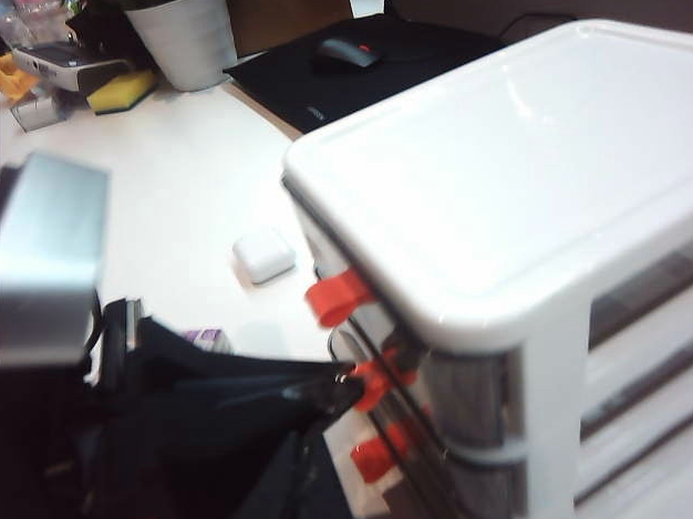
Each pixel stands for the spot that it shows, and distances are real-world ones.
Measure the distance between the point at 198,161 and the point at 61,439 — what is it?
0.499 metres

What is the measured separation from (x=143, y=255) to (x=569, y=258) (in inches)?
16.90

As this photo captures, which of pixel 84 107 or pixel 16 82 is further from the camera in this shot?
pixel 16 82

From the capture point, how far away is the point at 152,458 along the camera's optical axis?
0.143m

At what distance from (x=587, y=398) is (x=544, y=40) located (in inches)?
6.80

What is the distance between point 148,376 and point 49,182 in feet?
0.274

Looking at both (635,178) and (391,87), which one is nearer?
(635,178)

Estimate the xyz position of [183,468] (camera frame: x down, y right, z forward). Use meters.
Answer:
(0.062, -0.048, 0.151)

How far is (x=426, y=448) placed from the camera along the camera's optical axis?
191 millimetres

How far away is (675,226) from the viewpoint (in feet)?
0.401

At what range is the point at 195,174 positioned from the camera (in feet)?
1.925

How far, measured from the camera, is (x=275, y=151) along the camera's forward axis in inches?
23.06

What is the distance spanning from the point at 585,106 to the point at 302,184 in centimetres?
10.5

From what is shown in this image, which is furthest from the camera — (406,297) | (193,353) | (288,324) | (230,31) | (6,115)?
(6,115)

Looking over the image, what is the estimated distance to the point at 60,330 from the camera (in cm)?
11.6

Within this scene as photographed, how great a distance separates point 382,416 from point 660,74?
0.183 m

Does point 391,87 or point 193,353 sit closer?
point 193,353

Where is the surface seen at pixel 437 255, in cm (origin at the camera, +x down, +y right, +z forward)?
(-0.1, 2.5, 13.5)

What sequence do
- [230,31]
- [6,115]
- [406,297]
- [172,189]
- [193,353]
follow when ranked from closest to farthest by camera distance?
[406,297]
[193,353]
[172,189]
[230,31]
[6,115]

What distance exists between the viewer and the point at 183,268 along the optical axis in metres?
0.443

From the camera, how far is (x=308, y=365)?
0.191m

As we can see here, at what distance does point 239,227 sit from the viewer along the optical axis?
1.559 feet

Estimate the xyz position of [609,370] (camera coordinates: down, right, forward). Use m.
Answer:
(0.032, 0.076, 0.145)
